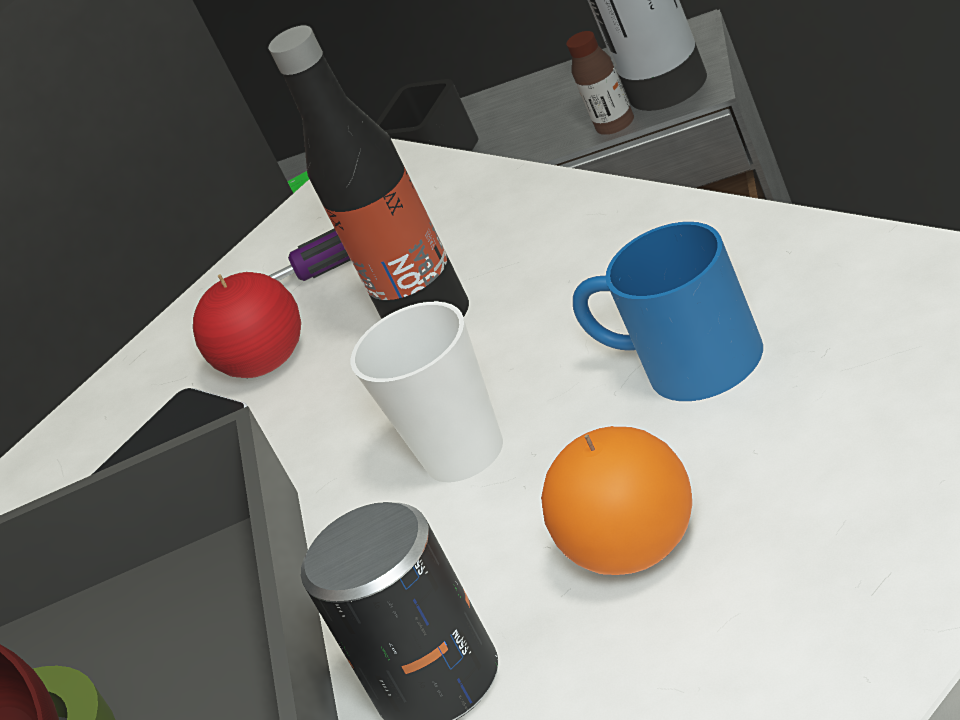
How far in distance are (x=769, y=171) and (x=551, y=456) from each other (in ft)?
3.79

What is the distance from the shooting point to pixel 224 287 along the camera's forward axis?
155.5 cm

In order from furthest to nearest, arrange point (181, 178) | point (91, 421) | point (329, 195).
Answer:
point (181, 178)
point (91, 421)
point (329, 195)

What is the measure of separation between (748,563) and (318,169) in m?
0.41

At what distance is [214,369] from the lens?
1614 millimetres

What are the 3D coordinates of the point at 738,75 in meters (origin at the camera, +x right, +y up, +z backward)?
(0.283, 0.311, -2.470)

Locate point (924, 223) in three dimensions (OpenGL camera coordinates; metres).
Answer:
(0.547, 0.168, -2.776)

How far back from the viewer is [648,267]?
1.39 meters

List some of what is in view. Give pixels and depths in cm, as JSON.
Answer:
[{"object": "bottle", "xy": [365, 186], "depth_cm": 146.5}, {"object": "screwdriver", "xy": [315, 257], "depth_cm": 164.5}]

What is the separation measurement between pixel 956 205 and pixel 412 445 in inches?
60.84

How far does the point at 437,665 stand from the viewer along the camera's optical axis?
1.21 m

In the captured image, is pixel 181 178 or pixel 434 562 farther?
pixel 181 178

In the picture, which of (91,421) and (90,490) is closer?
(90,490)

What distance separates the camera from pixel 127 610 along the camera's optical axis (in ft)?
4.67

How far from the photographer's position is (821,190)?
2918 millimetres

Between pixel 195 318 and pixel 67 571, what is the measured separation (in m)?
0.21

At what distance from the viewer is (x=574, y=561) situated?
49.41 inches

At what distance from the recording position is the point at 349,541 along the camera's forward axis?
1207 mm
